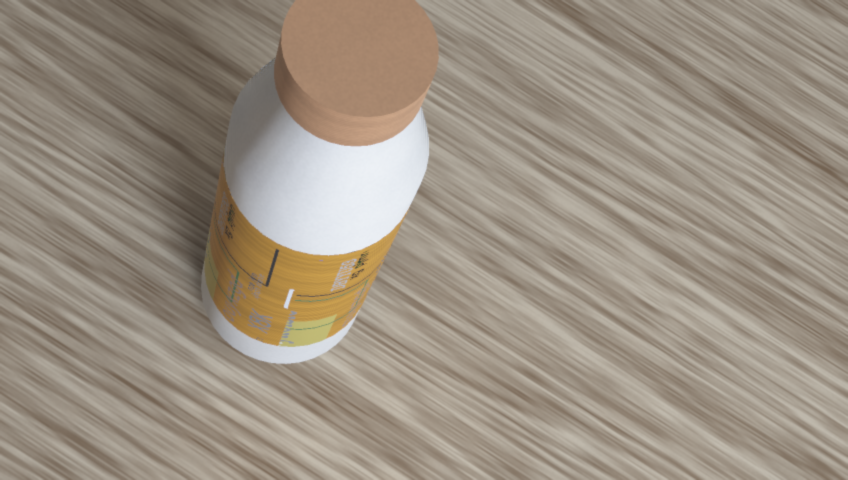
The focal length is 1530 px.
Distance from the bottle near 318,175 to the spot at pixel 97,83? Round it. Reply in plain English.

Taking depth into account, the spot at pixel 97,83 and the bottle near 318,175 are 14 centimeters apart.

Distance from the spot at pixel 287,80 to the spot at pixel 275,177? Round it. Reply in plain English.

Taking depth into account, the spot at pixel 275,177 and the spot at pixel 287,80 are 3 centimeters apart.

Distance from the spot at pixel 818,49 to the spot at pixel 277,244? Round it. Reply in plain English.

Taking depth into account, the spot at pixel 277,244 and the spot at pixel 818,49 are 22 centimeters apart.

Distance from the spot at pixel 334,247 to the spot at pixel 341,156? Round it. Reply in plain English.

Taking depth into account, the spot at pixel 341,156 and the spot at pixel 334,247 are 3 centimeters apart.

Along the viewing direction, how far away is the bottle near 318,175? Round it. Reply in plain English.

From where the picture was taken, the bottle near 318,175 is about 30 centimeters away.

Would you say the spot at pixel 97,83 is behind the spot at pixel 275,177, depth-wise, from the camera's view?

Yep

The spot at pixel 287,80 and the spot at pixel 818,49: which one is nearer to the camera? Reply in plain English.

In the depth comparison of the spot at pixel 287,80 and the spot at pixel 818,49, the closer one is the spot at pixel 287,80.

